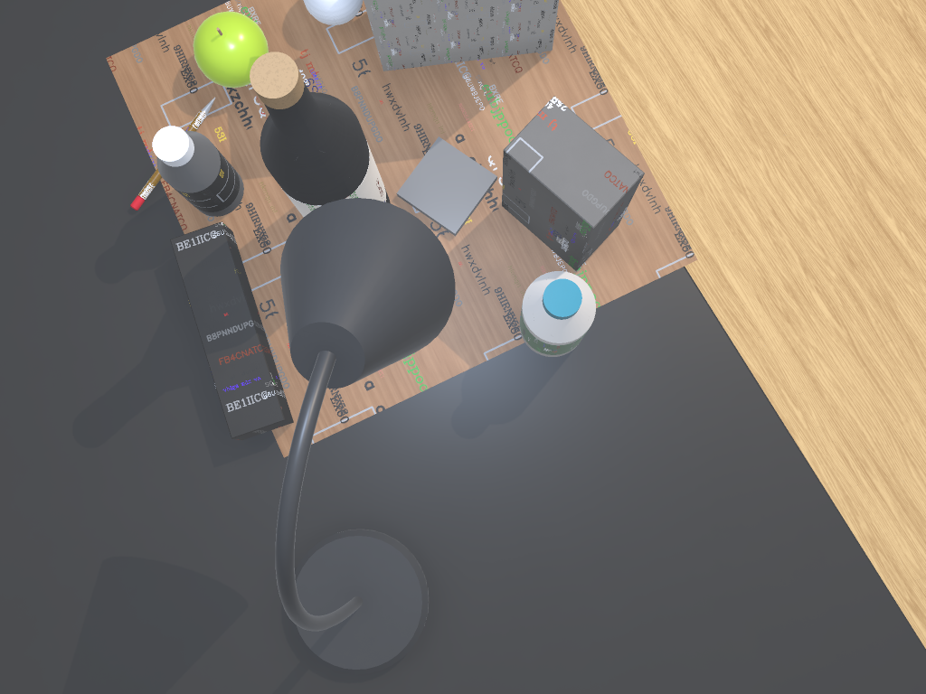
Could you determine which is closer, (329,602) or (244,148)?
(329,602)

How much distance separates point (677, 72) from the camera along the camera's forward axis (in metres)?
1.662

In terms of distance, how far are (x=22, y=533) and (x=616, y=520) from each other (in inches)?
21.00

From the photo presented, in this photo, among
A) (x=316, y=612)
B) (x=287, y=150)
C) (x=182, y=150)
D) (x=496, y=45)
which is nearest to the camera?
(x=287, y=150)

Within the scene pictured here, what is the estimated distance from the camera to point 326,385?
47.1cm

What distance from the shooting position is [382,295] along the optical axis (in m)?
0.496

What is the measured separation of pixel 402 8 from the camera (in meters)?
0.765

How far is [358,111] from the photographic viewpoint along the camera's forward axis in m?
0.874

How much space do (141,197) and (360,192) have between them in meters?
0.264

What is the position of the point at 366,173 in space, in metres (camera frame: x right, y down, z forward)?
(-0.074, -0.134, 0.710)

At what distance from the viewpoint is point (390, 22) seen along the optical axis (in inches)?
30.92

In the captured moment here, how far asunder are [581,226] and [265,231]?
31.4 cm

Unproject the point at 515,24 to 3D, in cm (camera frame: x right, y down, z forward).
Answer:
(4.7, -28.5, 81.5)

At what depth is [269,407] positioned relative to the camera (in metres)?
0.803

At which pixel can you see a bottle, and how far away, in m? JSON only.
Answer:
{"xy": [311, 139], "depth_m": 0.629}

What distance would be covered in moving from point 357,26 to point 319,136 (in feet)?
0.989

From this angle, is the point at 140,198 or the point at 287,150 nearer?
the point at 287,150

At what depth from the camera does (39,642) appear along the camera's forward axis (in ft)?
2.687
